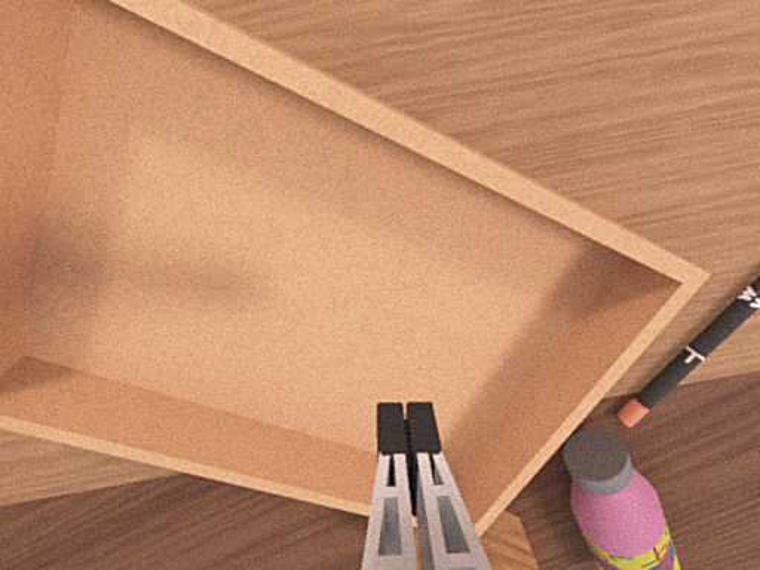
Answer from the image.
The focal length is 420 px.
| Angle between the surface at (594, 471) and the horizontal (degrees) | 90 deg |
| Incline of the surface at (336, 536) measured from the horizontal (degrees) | 0 deg |
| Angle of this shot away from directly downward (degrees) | 27 deg |
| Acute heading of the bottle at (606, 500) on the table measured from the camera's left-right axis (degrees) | 63 deg |
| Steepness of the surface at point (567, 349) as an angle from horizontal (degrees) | 90 deg |
